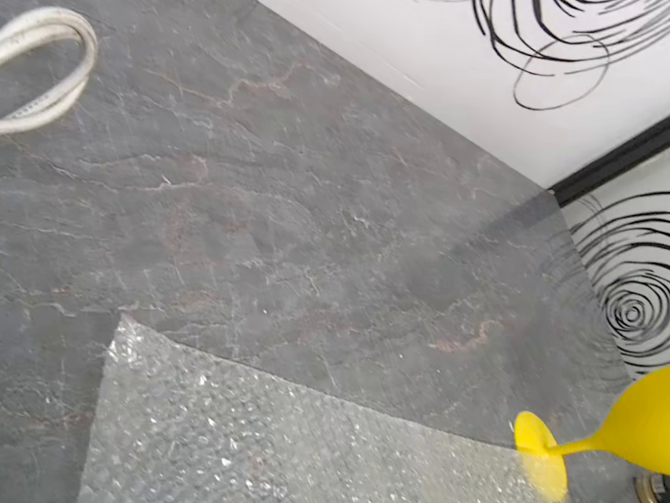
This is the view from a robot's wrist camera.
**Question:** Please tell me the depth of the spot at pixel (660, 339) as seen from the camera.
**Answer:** Roughly 82.9 cm.

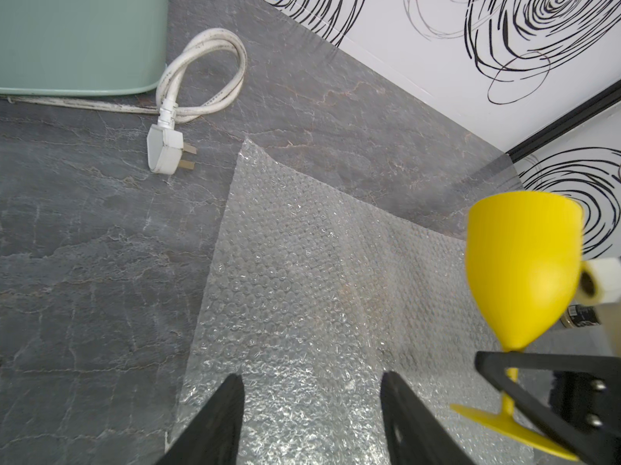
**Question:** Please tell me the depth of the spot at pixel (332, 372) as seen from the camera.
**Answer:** Roughly 22.8 cm.

